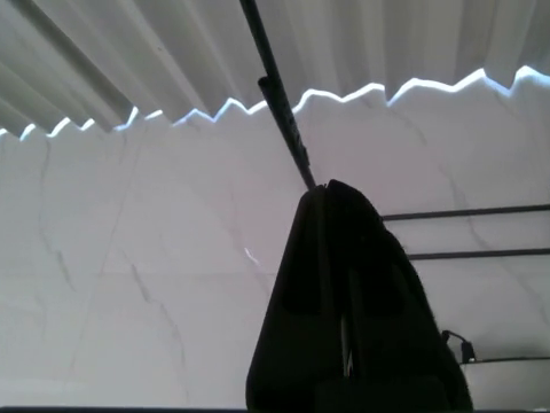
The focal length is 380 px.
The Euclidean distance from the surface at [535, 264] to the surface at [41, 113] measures 82.5 inches.
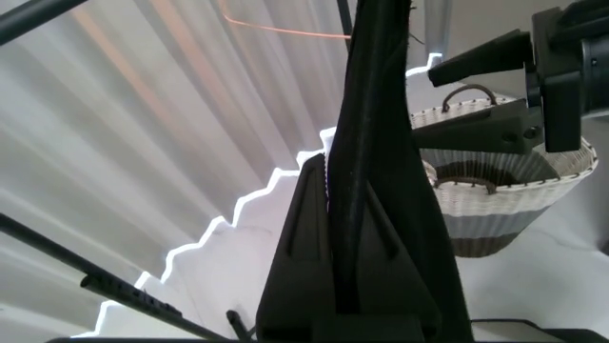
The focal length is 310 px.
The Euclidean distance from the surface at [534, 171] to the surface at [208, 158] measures 46.2 inches.
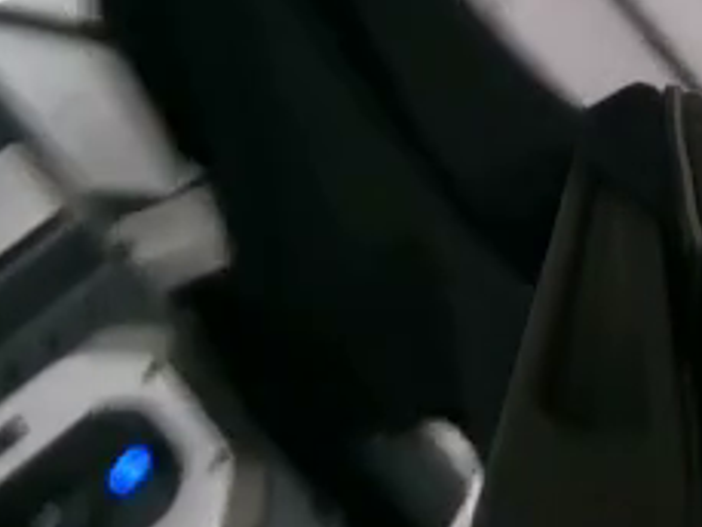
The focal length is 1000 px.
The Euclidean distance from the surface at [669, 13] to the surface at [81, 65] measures 27.1 inches.
